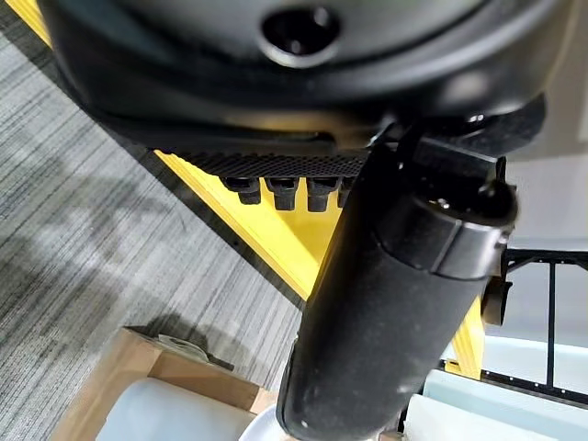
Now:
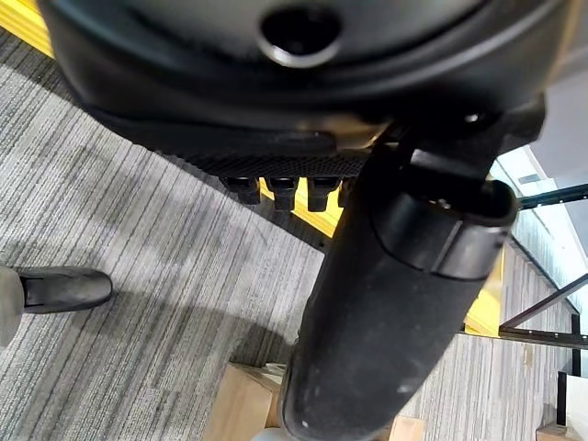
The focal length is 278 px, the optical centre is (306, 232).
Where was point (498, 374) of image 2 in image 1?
hidden
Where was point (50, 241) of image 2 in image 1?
out of view
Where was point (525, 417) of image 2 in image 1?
hidden
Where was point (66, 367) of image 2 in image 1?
out of view
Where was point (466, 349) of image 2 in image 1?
hidden
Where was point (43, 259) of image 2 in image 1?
out of view
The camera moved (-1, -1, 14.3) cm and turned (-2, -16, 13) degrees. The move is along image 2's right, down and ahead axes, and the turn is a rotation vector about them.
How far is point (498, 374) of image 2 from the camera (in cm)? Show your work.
Match in image 1: hidden, so can't triangulate
Depth ≈ 121.8 cm
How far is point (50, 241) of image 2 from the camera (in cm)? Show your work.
Match in image 1: out of view, so can't triangulate
Depth ≈ 42.3 cm
